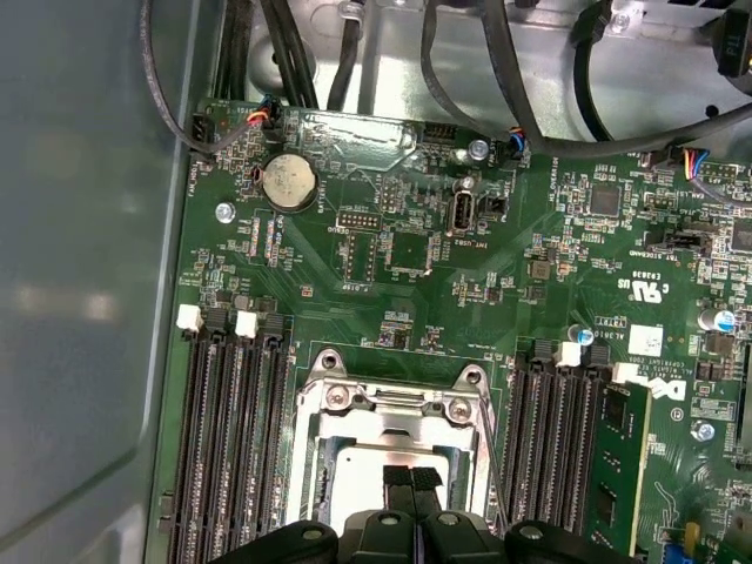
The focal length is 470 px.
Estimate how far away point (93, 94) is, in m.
0.122
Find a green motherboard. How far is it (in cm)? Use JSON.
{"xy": [437, 253], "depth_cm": 18.0}
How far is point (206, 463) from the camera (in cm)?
17.5
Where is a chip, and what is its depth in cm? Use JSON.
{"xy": [604, 194], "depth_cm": 18.1}
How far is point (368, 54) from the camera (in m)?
0.195
